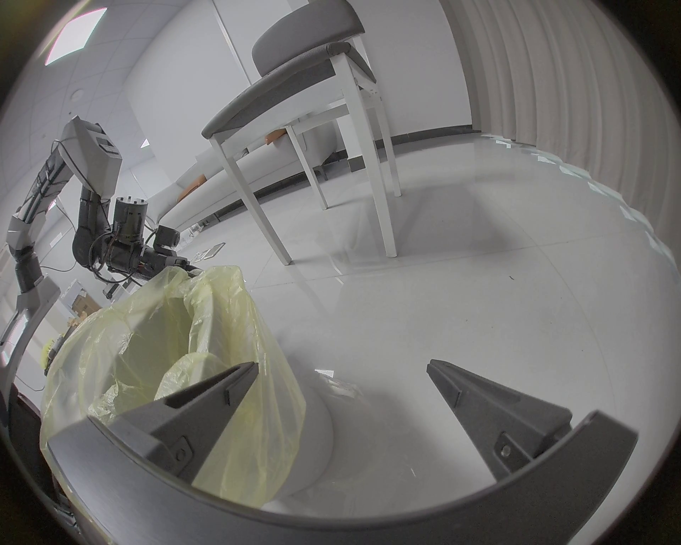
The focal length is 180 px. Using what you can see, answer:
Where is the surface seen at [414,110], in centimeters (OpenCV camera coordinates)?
(70.7, -153.2, 129.1)

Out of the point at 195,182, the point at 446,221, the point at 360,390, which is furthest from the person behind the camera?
the point at 195,182

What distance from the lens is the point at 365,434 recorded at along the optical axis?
0.20m

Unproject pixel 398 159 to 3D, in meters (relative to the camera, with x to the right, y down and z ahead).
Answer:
(0.404, -0.781, 1.105)

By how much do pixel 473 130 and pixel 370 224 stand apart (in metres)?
1.99

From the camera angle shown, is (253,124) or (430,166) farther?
(430,166)

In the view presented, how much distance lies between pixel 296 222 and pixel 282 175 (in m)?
0.64

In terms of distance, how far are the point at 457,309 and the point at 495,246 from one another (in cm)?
20.6

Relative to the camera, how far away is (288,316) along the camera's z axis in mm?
416

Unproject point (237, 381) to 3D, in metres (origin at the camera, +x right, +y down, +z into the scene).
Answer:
(-0.046, 0.048, 0.068)

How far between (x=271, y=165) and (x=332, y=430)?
1.43 m

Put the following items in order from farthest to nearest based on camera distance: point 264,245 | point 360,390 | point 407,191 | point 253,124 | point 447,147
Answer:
point 447,147 → point 264,245 → point 407,191 → point 253,124 → point 360,390

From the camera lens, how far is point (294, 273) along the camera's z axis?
0.53 meters

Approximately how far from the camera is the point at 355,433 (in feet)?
0.67

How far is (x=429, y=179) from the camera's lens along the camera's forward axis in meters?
0.71

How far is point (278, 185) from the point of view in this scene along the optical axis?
1.54 m

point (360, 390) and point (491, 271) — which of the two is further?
point (491, 271)

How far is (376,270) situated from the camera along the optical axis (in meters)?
0.42

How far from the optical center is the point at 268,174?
3.937ft

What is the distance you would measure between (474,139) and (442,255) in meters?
1.60

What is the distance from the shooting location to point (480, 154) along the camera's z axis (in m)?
0.79

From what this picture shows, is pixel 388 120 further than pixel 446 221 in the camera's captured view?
Yes

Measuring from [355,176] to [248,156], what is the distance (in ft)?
2.74
